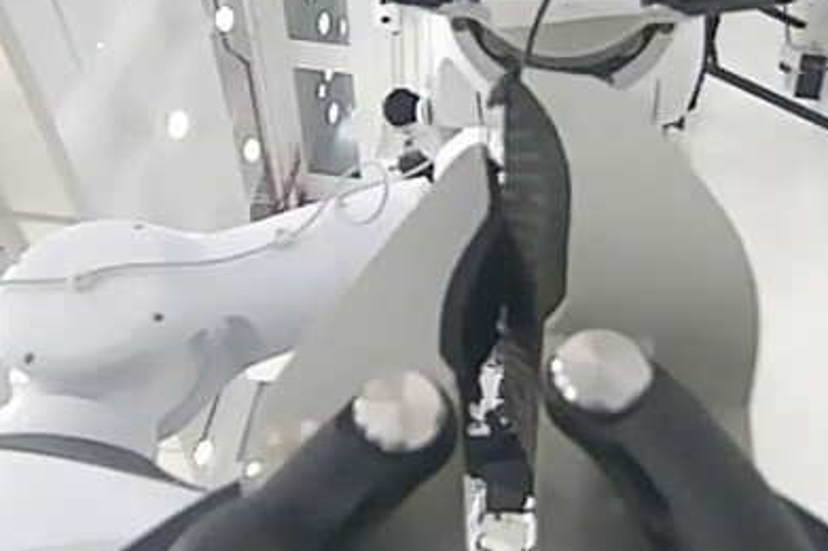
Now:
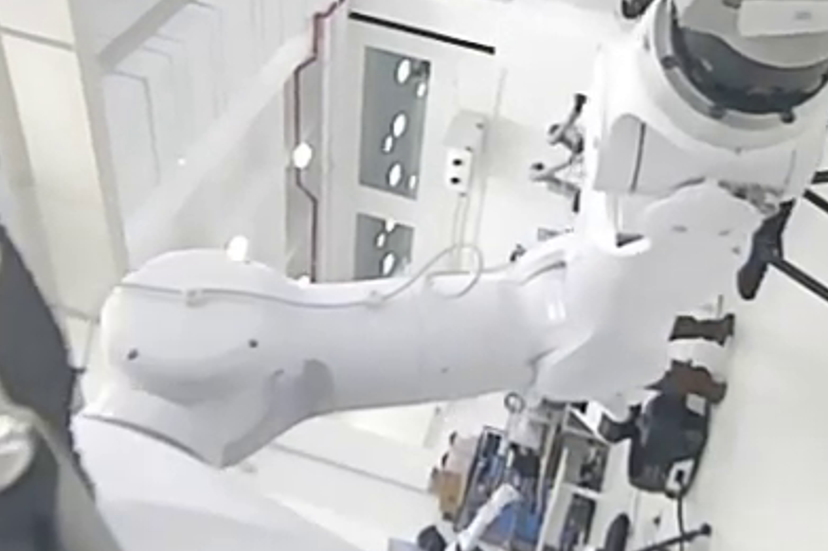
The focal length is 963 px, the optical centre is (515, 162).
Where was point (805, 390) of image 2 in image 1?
[754, 201]
